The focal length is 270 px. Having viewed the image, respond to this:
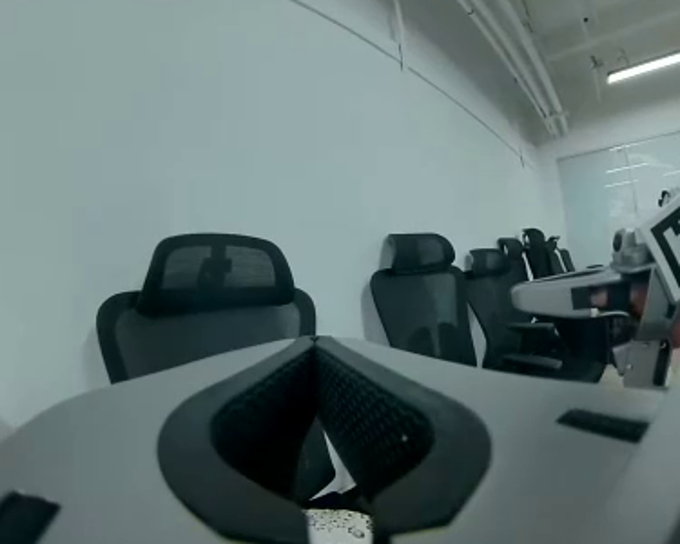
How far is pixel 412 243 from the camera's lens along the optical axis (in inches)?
44.56

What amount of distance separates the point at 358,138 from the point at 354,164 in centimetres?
12.2

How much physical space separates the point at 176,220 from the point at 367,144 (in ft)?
2.653

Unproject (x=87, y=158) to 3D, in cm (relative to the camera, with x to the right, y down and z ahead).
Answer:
(-58.7, -23.3, 44.5)

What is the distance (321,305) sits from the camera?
3.043 feet

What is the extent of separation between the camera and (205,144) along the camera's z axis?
636 millimetres

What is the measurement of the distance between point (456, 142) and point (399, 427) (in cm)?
193.6

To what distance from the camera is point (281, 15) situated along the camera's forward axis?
74.7cm

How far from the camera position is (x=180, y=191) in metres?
0.606

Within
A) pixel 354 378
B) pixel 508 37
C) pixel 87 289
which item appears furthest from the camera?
pixel 508 37

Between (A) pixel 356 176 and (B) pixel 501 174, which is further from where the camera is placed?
(B) pixel 501 174

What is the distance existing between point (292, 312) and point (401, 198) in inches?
29.85

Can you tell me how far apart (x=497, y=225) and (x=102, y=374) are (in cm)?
244.1

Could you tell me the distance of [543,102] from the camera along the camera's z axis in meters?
2.472

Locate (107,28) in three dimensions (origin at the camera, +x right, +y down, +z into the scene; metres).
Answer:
(-0.630, -0.628, 0.391)

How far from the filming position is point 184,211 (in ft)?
2.028

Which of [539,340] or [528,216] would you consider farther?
[528,216]

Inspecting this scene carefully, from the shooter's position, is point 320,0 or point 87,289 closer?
point 87,289

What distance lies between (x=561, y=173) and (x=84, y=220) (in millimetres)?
5102

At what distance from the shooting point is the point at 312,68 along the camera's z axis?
0.859 m

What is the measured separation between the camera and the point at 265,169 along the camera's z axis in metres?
0.765

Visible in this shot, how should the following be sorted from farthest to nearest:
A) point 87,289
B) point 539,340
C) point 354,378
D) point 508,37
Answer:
point 508,37 > point 539,340 > point 87,289 > point 354,378

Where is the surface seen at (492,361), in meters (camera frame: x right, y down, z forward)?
(0.779, 0.485, 1.370)
